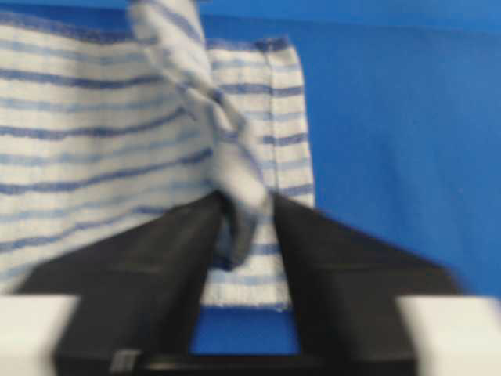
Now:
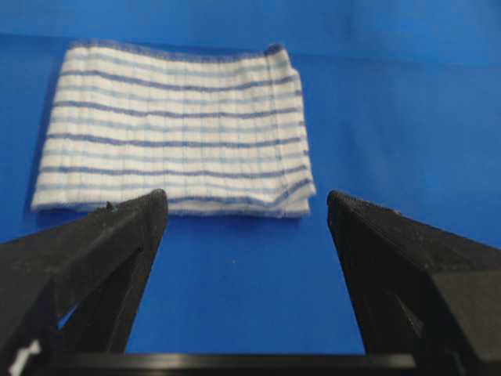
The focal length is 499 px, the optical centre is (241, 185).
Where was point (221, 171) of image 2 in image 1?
hidden
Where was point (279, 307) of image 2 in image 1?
out of view
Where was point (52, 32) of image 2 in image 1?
out of view
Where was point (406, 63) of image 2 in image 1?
[474, 39]
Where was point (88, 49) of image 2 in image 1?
out of view
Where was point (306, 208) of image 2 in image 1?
hidden
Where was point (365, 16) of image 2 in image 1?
out of view
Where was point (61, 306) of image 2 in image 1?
on the gripper
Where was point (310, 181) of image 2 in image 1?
hidden
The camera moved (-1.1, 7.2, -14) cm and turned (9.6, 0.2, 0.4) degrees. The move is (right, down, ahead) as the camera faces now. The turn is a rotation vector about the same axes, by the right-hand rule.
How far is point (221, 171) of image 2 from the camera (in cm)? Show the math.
In image 1: hidden, so can't triangulate
Depth ≈ 36.2 cm
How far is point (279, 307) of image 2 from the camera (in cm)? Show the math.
In image 1: out of view, so can't triangulate
Depth ≈ 32.6 cm
